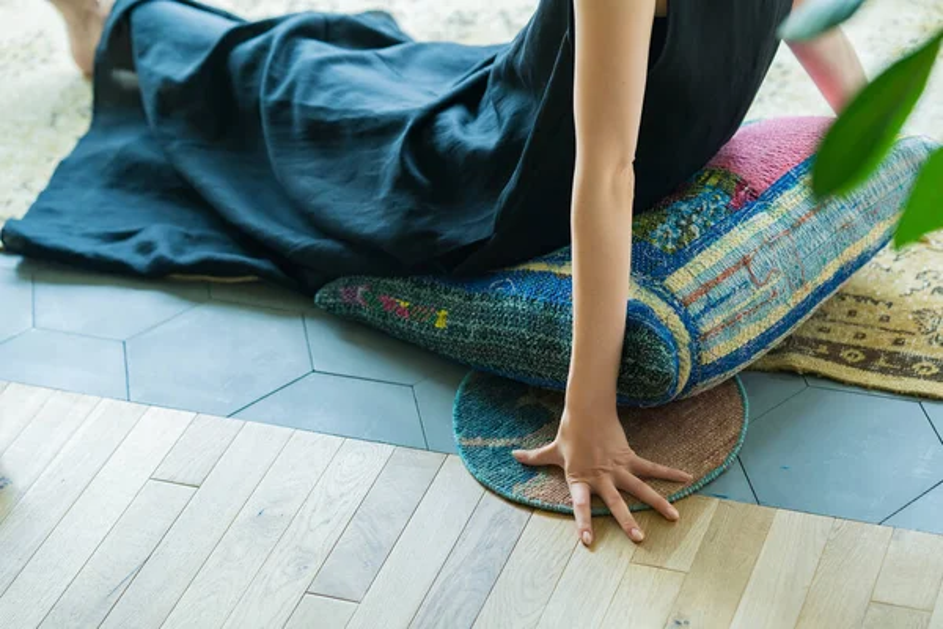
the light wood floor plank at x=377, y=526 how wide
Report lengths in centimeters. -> 6.0 centimeters
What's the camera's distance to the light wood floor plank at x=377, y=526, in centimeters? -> 213.5 centimeters
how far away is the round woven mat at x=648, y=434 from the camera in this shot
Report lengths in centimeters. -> 221.8 centimeters
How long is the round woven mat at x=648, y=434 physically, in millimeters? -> 366 millimeters
